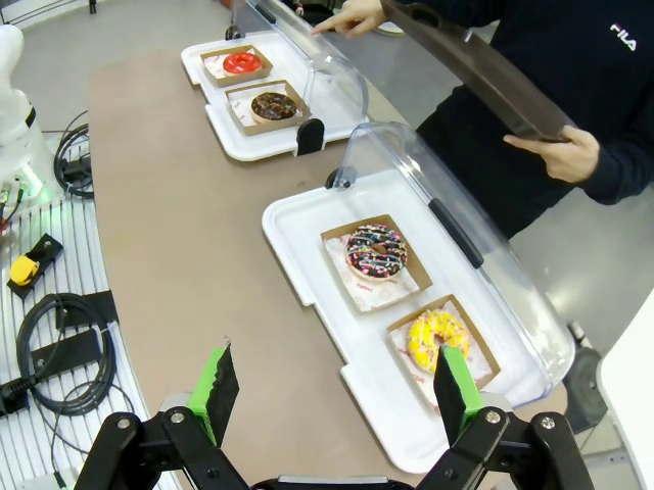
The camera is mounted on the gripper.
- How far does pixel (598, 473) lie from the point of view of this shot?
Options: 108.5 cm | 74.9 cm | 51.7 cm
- 108.5 cm
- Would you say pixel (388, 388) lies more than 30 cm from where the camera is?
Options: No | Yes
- Yes
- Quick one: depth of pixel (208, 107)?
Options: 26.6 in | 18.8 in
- 26.6 in
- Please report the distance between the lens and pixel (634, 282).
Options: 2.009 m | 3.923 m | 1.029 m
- 2.009 m
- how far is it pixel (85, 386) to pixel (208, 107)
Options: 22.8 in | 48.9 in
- 22.8 in
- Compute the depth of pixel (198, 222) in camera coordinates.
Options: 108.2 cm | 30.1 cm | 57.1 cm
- 57.1 cm
